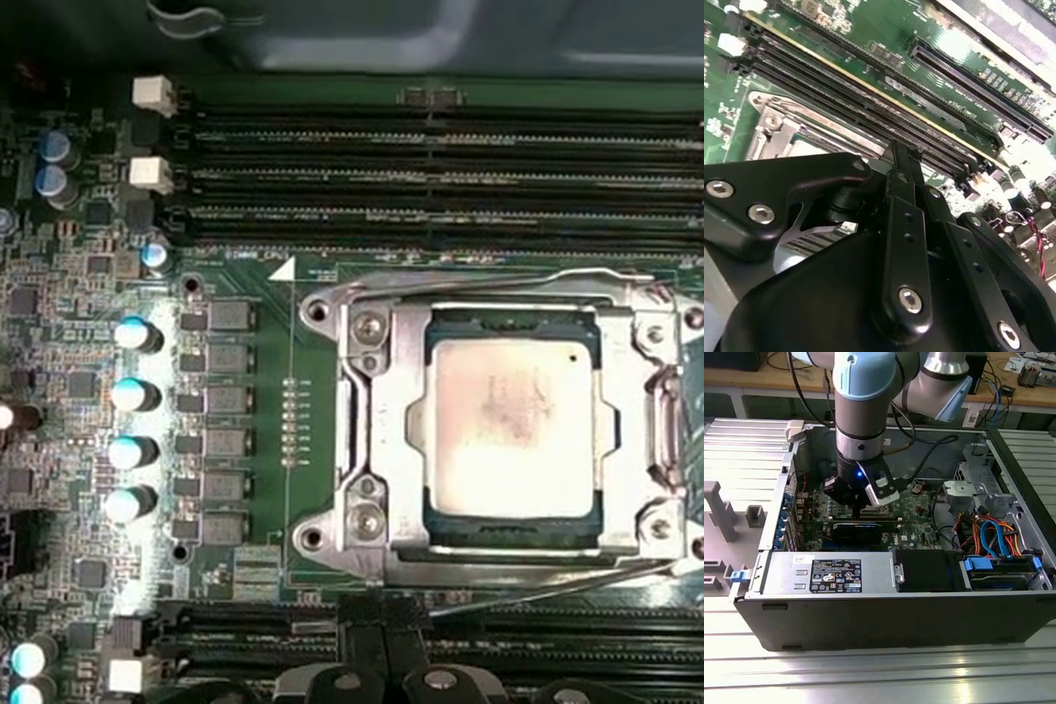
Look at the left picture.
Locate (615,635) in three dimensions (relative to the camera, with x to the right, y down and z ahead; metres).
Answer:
(0.062, 0.067, 0.178)

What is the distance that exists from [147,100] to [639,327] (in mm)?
129

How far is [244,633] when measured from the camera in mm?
177

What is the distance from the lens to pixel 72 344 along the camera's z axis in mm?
186

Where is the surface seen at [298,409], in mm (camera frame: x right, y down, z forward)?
(-13, 14, 185)

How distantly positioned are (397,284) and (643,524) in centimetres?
8.2

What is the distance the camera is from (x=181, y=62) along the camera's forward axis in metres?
0.193

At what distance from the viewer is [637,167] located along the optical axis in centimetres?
18.8

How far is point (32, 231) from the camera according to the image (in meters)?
0.189

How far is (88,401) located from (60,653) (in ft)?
0.201

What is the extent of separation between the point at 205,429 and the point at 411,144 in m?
0.088

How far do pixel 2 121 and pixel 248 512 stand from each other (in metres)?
0.120

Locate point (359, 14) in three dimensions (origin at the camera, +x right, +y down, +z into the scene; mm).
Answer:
(2, -81, 176)

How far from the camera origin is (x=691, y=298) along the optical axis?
0.619 feet

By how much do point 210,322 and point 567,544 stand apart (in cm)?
10.1

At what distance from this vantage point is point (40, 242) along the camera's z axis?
189mm

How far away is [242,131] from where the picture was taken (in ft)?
0.624

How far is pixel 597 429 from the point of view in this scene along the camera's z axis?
17.9 cm
